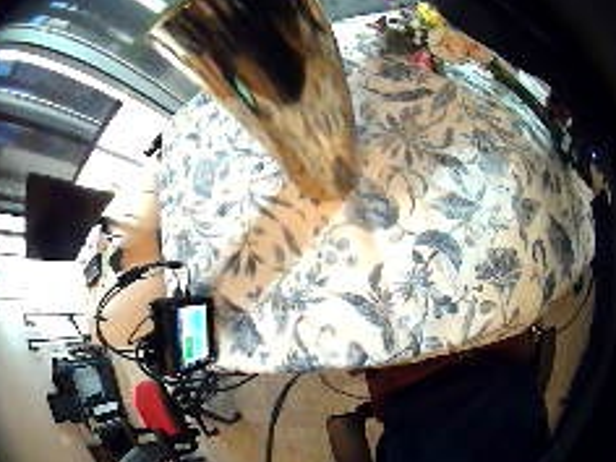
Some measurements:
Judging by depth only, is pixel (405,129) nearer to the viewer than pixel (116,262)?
Yes.
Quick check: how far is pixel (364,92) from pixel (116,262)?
41.1 inches.
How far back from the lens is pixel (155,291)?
19.3 inches.
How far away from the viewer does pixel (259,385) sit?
45.0 inches.
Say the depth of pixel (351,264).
12.7 inches.
